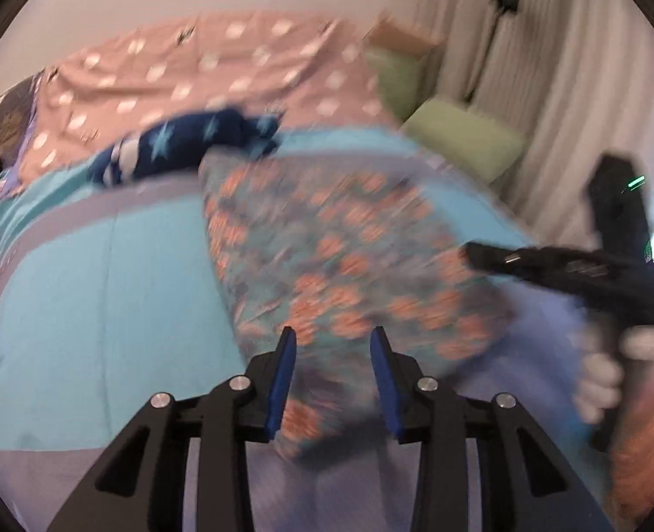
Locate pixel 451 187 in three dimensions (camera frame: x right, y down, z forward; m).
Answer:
(0.259, -0.164, 0.500)

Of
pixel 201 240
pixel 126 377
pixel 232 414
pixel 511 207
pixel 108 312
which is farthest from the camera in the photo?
pixel 511 207

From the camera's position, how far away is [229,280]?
0.174 metres

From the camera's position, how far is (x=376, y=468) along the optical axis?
113mm

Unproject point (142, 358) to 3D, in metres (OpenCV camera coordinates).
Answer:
(-0.120, 0.060, 0.135)

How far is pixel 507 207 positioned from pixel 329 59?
1054 millimetres

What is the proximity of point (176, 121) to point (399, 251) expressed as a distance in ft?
1.186

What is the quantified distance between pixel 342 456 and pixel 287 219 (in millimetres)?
198

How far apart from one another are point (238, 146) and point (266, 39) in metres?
0.855

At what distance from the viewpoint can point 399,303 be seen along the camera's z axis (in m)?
0.187

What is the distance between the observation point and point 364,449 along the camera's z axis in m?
0.121

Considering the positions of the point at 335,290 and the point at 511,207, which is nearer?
the point at 335,290

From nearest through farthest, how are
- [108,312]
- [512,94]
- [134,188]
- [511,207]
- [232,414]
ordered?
[232,414]
[108,312]
[134,188]
[512,94]
[511,207]

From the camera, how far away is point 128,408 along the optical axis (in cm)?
10.9

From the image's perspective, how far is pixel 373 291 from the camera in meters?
0.194

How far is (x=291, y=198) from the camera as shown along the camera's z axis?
10.61 inches

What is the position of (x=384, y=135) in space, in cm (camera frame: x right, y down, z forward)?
(16.9, -39.0, 71.9)

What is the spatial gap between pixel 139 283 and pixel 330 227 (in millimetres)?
178

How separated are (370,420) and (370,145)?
2.059ft

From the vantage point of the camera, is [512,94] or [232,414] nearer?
[232,414]

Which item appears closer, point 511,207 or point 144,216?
point 144,216

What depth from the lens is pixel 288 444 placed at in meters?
0.113

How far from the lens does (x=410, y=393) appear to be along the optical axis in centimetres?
7.4
